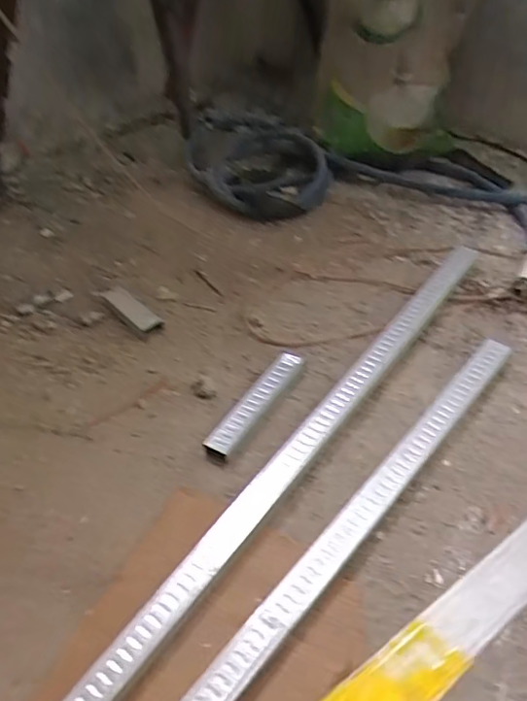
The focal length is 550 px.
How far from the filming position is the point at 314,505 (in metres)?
0.617

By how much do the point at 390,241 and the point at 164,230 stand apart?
40.1cm

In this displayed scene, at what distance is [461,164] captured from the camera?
1.111 meters

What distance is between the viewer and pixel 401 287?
2.904ft

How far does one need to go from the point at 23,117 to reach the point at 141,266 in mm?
578

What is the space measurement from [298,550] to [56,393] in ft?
1.287

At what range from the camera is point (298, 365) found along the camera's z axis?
75.2 centimetres

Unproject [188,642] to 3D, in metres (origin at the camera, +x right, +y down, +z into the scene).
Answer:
(-0.072, 0.280, 0.523)

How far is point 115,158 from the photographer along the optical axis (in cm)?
116.6

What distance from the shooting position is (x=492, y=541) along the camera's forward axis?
582 millimetres

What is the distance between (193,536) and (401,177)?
814mm

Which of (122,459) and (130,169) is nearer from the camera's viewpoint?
(122,459)

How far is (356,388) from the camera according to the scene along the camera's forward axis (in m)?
0.713

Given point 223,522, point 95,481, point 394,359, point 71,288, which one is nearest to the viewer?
point 223,522

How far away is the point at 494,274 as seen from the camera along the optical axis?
882mm

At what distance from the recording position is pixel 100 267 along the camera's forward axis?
93.1cm

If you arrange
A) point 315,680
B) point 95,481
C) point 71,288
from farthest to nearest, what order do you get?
point 71,288 → point 95,481 → point 315,680

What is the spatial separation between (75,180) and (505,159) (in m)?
0.876

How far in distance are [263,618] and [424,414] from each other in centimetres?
31.3

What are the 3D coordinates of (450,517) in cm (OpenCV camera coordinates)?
(20.7, 18.5, 60.4)

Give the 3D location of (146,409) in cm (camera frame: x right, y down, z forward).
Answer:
(-15.6, 7.8, 72.6)

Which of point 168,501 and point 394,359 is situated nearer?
point 168,501
